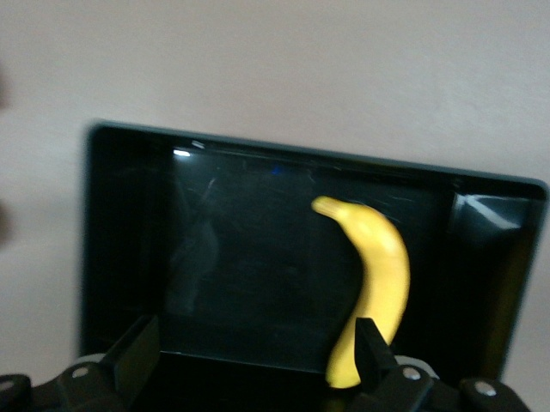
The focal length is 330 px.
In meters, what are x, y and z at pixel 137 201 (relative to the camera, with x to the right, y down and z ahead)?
(-0.129, -0.008, 0.305)

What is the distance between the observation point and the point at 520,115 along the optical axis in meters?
0.307

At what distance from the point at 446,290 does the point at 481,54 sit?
22.1cm

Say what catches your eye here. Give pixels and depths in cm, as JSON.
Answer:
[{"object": "banana", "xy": [382, 275], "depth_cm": 29.6}, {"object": "box wall", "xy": [120, 257], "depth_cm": 29.1}]

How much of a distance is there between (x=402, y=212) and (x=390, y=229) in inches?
1.46

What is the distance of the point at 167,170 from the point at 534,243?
30.3 cm

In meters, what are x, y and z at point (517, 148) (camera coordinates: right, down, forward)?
(0.227, -0.058, 0.312)

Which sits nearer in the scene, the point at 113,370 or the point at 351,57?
the point at 113,370

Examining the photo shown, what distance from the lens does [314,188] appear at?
1.055ft

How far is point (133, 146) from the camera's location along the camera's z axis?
11.21 inches

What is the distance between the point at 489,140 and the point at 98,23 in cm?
37.9

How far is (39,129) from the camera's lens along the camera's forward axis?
0.319 meters

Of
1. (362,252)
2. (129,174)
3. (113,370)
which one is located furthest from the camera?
(362,252)

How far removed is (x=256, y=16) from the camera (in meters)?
0.298

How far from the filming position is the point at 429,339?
34.0cm

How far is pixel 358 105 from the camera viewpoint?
0.309 meters

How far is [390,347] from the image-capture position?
34.6cm

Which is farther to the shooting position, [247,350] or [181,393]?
[247,350]
